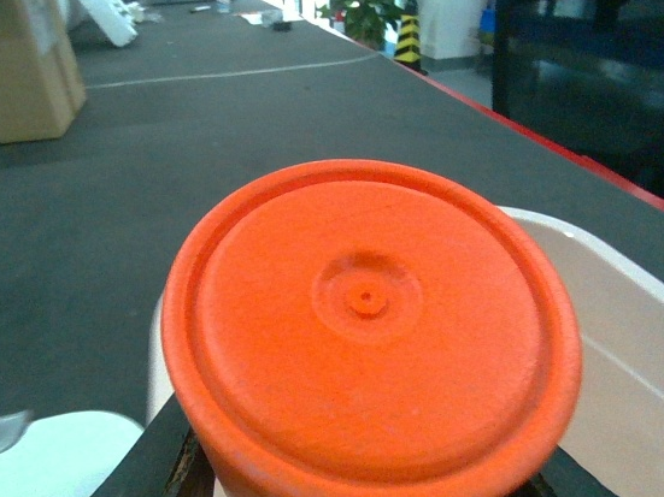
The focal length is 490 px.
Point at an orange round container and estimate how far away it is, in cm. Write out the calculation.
Pixel: (370, 332)
Edge pixels: (197, 432), (543, 255)
Size in pixels = √((543 − 197)² + (432 − 255)²) = 389 px
Actual size ≈ 5.1 cm
Depth = focal length × actual size ÷ size in pixels = 490 × 5.1 ÷ 389 = 6.4 cm
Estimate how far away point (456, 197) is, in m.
0.069
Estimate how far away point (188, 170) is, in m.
0.742
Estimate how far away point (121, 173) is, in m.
0.740
